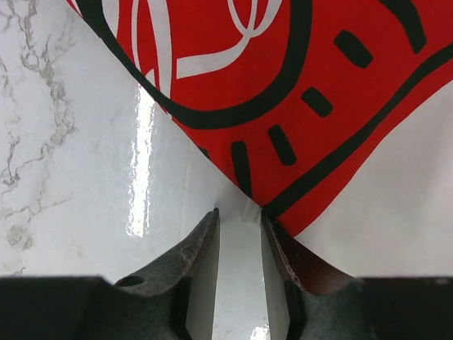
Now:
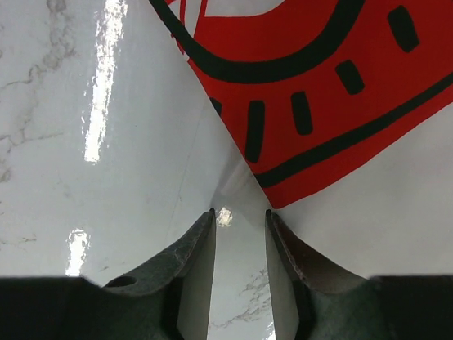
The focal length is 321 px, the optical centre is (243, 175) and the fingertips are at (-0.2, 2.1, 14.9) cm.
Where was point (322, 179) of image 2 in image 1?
[317, 206]
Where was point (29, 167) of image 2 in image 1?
[47, 232]
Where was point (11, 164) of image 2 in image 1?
[32, 232]
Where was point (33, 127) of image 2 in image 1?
[47, 196]
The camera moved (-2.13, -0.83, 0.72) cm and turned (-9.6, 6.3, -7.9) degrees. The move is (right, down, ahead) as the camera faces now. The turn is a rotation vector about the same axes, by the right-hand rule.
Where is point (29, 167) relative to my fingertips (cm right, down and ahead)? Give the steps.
Same point in image 1: (47, 232)
Lens distortion: small
Corrected for the turn = (47, 232) rotated by (9.6, -6.3, 7.9) degrees = (-6, 148)
Shift in x = -6 - 29 = -35 px
Pixels from centre = -6 - 243 = -249 px
Depth = (focal length * move right - pixels from centre * move ahead) / shift = (321 * (-2.13) - (-249) * 0.72) / (-35) = (-683.73 - (-179.28)) / (-35) = -504.45 / (-35) = 14.4 cm
Right of the camera = (x - centre x) * depth / focal length = (29 - 243) * 14.4 / 321 = -9.6 cm
Down from the camera = (y - centre y) * depth / focal length = (167 - 175) * 14.4 / 321 = -0.4 cm
From the fingertips = (right, down, depth) - fingertips = (-9.6, -0.4, 14.4) - (-0.2, 2.1, 14.9) = (-9.4, -2.5, -0.5) cm
Between the fingers? no
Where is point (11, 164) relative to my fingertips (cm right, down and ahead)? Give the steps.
Same point in image 1: (32, 232)
Lens distortion: small
Corrected for the turn = (32, 232) rotated by (9.6, -6.3, 7.9) degrees = (-23, 146)
Shift in x = -23 - 11 = -34 px
Pixels from centre = -23 - 243 = -266 px
Depth = (focal length * move right - pixels from centre * move ahead) / shift = (321 * (-2.13) - (-266) * 0.72) / (-34) = (-683.73 - (-191.52)) / (-34) = -492.21 / (-34) = 14.5 cm
Right of the camera = (x - centre x) * depth / focal length = (11 - 243) * 14.5 / 321 = -10.5 cm
Down from the camera = (y - centre y) * depth / focal length = (164 - 175) * 14.5 / 321 = -0.5 cm
From the fingertips = (right, down, depth) - fingertips = (-10.5, -0.5, 14.5) - (-0.2, 2.1, 14.9) = (-10.3, -2.6, -0.4) cm
Between the fingers? no
